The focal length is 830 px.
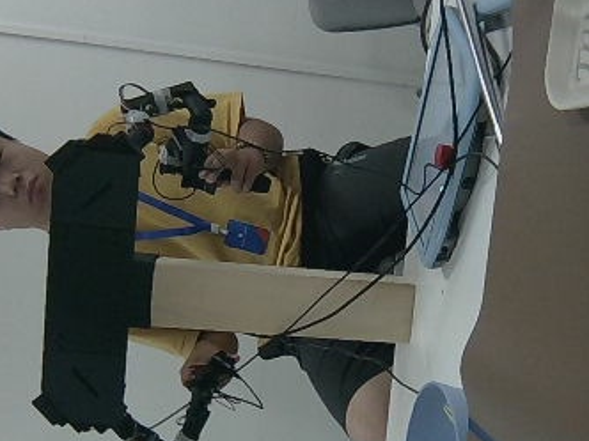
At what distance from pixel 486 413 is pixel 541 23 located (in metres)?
0.284

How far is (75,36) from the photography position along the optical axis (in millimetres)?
2427

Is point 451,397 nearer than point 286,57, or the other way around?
point 451,397

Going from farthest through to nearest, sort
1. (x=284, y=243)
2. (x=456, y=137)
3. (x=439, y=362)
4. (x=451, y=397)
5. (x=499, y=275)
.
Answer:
(x=284, y=243) → (x=439, y=362) → (x=456, y=137) → (x=451, y=397) → (x=499, y=275)

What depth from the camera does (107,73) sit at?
8.014 ft

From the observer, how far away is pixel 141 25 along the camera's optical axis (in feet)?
8.038

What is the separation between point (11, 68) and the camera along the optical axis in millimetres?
2414

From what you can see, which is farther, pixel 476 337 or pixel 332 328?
pixel 332 328

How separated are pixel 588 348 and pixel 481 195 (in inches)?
20.56

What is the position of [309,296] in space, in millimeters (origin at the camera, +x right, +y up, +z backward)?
(23, -114, -1226)

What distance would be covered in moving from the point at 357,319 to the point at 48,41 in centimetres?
157.6

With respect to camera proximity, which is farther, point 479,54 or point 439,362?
point 439,362

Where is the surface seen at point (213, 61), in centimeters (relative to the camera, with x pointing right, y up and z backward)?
(-23.5, 46.6, -247.1)

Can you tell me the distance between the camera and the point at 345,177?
59.61 inches

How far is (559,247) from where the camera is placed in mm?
514

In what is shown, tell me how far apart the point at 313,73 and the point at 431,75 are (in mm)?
1375

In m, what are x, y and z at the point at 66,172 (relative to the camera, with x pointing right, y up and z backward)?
(-0.320, 0.066, -1.182)

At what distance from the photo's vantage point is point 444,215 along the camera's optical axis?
1.035 m

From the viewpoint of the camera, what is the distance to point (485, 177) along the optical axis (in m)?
0.958

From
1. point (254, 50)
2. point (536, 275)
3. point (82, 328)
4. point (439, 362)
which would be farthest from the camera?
point (254, 50)

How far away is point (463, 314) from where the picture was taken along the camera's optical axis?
0.995 m

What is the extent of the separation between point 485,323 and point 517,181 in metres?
0.114

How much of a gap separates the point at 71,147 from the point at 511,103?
739mm
